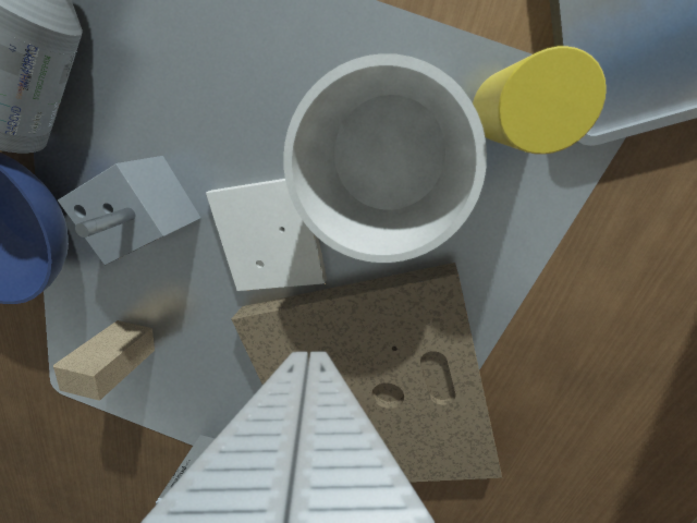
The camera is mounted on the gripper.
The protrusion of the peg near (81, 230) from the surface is 1.6 inches.
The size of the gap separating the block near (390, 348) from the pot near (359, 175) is 1.8 inches.
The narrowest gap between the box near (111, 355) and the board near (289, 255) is 4.6 inches.
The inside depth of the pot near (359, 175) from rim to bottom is 2.7 inches.
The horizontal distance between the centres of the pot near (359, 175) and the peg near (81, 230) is 7.3 inches.
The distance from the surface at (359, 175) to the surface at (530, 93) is 4.9 inches.
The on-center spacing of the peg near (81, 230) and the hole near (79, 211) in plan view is 1.6 inches.
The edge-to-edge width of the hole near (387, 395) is 1.1 inches.
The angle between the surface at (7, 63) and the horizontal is 44°.
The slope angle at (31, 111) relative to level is 76°.
